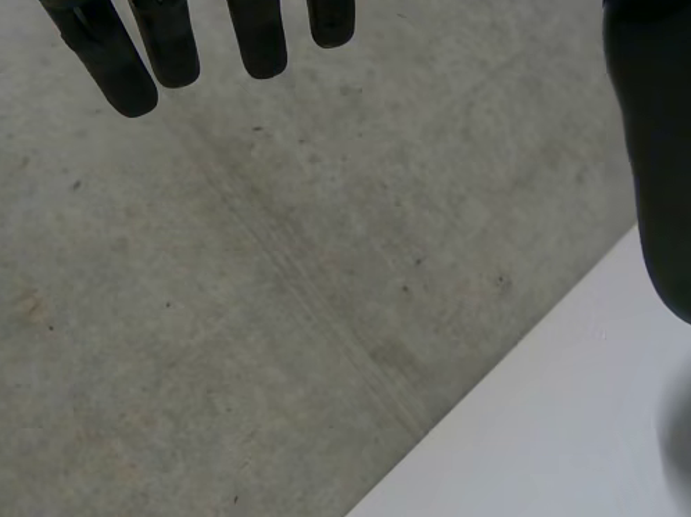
Let me check the distance from the surface at (489, 89) to the surface at (430, 312). 32.8 cm
In this picture, how far from the camera is the surface at (489, 89)? 76.0 cm
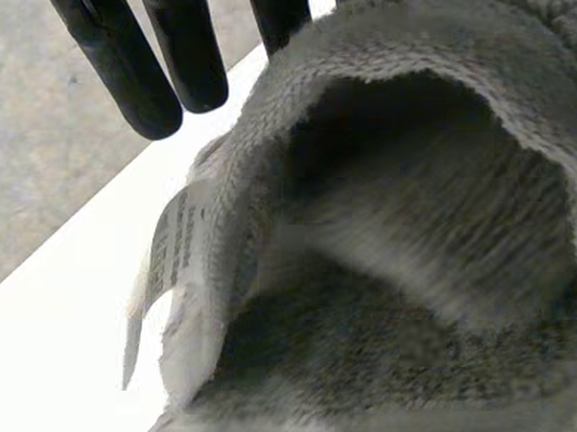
Let me check the distance from the surface at (67, 132) to the surface at (243, 30). 21.9 cm
In this picture, how far from the camera is the surface at (55, 105)? 62.2 cm
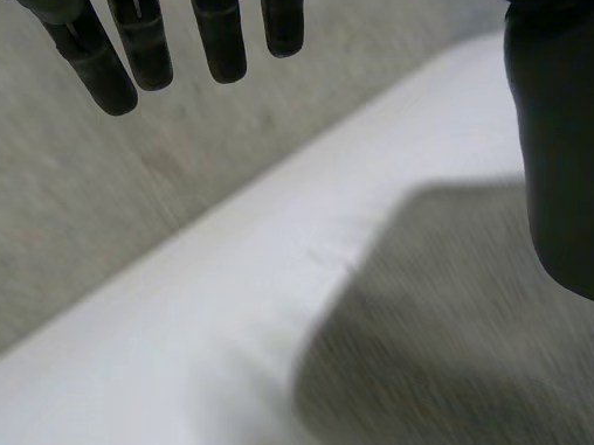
Let me check the distance from the surface at (64, 312) to the surface at (90, 279). 5.3 cm
In this picture, how far from the camera is the surface at (152, 398)? 39.2 cm
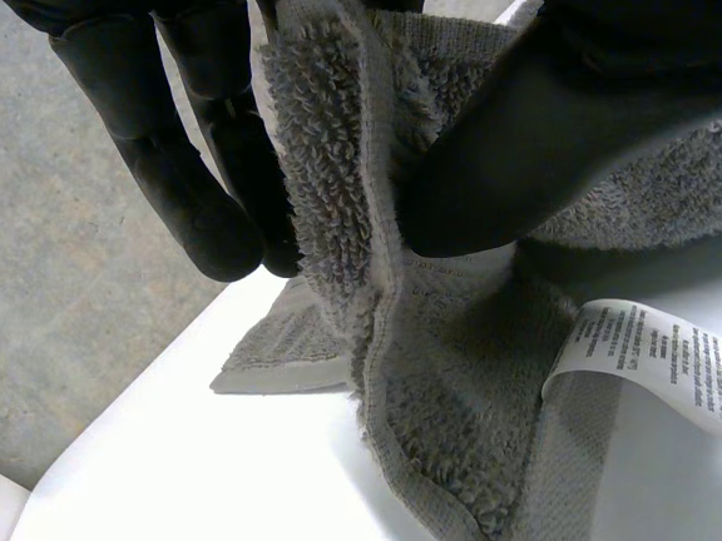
Let me check the distance from the surface at (36, 477) to the surface at (92, 257). 28.2 cm
In this picture, how far from the camera is the surface at (297, 417)? 36.9 cm
